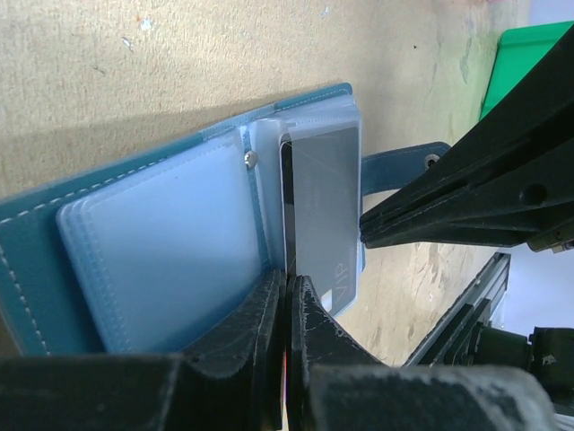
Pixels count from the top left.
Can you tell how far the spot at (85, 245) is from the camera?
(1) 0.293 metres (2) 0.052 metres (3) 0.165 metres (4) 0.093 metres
(4)
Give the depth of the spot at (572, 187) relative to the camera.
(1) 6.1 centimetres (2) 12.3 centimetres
(2)
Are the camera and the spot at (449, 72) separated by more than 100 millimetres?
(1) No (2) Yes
(2)
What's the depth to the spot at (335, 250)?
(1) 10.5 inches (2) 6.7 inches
(2)
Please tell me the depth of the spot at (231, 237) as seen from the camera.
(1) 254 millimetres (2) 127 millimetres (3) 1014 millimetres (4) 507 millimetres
(2)
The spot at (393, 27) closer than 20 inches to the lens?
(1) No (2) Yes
(2)
